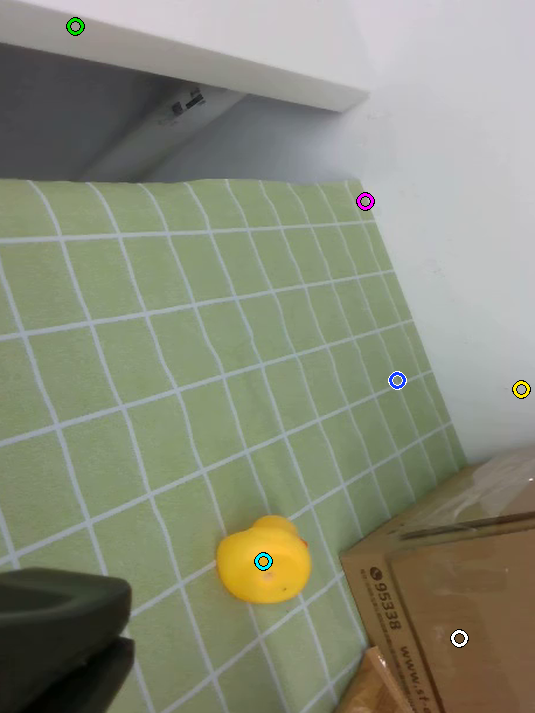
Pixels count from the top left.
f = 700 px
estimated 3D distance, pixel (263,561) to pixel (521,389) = 29.2 cm
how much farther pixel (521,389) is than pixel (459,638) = 16.8 cm
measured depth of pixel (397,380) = 57.3 cm
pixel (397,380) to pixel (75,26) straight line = 34.7 cm
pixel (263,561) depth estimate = 36.6 cm
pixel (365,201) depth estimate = 62.5 cm
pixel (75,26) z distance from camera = 37.5 cm
